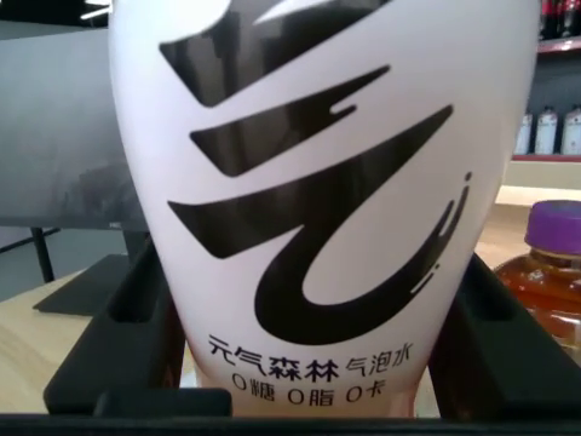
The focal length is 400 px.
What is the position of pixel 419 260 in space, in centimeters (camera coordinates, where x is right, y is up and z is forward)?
(2.1, -0.7, 6.5)

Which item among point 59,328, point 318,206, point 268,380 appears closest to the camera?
point 318,206

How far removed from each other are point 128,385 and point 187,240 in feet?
0.088

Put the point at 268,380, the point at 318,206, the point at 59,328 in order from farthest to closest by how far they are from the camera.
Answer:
the point at 59,328 > the point at 268,380 > the point at 318,206

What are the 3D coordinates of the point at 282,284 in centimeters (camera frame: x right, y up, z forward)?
(-0.1, -1.1, 6.3)

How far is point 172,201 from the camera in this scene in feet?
0.200

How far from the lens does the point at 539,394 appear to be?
0.221 feet

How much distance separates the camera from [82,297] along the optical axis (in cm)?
58.3

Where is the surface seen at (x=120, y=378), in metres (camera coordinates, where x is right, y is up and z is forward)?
(-0.029, -0.028, 0.066)

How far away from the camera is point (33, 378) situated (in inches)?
16.61

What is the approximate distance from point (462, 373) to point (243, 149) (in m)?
0.063

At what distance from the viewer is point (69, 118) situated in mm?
578

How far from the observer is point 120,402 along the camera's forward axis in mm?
60

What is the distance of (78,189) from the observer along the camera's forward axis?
1.893 ft

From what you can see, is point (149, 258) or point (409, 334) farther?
point (149, 258)

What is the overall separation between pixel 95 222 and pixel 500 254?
21.30 inches

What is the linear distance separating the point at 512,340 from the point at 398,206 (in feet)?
0.135

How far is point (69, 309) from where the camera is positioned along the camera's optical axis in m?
0.551

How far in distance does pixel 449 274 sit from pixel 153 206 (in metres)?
0.052

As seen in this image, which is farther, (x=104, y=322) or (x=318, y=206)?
(x=104, y=322)

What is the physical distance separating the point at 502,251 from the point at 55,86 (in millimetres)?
660

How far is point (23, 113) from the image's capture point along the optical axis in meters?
0.600
